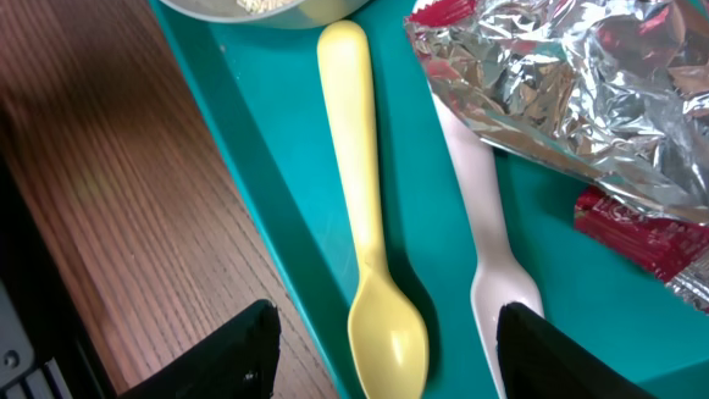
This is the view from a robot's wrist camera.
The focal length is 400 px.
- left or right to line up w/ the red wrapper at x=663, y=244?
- Right
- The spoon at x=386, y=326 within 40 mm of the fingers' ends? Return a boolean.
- False
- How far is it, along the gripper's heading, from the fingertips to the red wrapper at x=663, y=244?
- Roughly 2.1 cm
